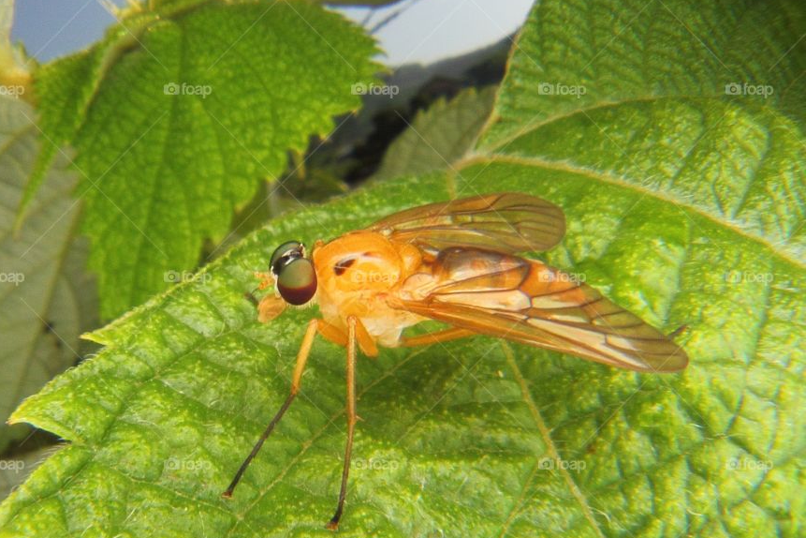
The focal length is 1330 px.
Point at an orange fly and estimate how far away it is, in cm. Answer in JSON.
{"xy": [454, 291], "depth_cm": 3.6}
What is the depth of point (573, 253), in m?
0.036
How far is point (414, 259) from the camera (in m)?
0.037
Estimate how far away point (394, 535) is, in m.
0.031
